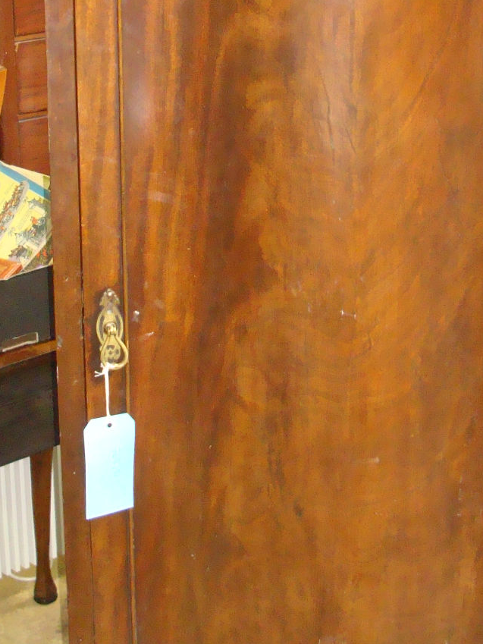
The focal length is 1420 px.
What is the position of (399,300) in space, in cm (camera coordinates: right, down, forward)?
(19, -3, 167)

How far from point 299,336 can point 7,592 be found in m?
1.70

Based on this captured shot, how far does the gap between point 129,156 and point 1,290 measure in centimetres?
75

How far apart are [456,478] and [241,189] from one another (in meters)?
0.46

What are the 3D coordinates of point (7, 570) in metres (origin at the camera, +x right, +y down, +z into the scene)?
(-0.50, 0.53, 3.10)

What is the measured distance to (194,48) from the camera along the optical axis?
1.60 m

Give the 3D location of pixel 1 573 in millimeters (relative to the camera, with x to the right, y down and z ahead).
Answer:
(-512, 535, 3093)

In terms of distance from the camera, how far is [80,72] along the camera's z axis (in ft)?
5.27

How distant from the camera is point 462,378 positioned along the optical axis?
1728 mm

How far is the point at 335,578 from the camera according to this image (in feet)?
5.86

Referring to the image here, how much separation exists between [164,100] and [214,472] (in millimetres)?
465

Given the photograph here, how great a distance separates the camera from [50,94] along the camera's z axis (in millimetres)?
1612

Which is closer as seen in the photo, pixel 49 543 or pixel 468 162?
pixel 468 162

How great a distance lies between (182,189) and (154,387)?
251 millimetres

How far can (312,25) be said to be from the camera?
5.11 feet

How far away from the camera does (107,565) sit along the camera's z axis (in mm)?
1815

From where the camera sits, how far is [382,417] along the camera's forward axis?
1.72m

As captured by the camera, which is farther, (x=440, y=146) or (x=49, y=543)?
(x=49, y=543)

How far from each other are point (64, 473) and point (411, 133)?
1.95 feet

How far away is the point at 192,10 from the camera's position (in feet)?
5.18
